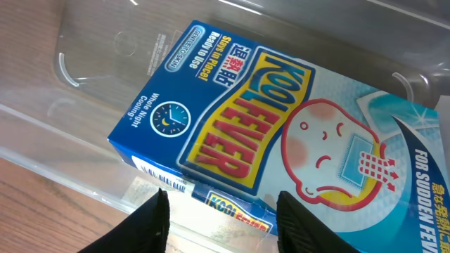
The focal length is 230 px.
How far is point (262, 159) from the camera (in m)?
0.125
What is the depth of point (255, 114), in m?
0.135
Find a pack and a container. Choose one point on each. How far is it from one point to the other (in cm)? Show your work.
Pack: at (247, 125), depth ≈ 13.2 cm
Container: at (378, 41), depth ≈ 16.3 cm
Offset in the image plane ≈ 11.5 cm
Depth offset = 16.3 - 13.2 = 3.1 cm
Total distance = √(offset in the image plane² + depth offset²) = √(11.5² + 3.1²) = 11.9 cm
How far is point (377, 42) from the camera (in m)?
0.164
